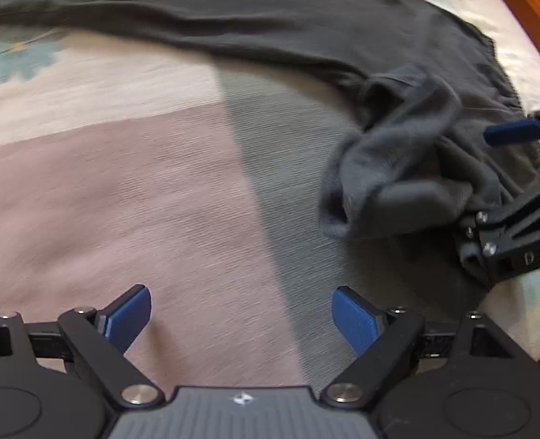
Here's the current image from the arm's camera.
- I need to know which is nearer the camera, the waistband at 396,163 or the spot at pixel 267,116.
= waistband at 396,163
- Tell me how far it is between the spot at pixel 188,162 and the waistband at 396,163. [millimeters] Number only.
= 110
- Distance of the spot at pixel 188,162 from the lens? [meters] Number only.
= 0.188
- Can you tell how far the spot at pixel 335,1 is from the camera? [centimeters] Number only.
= 27.5
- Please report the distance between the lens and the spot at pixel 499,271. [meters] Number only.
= 0.134
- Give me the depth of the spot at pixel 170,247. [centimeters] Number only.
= 17.0
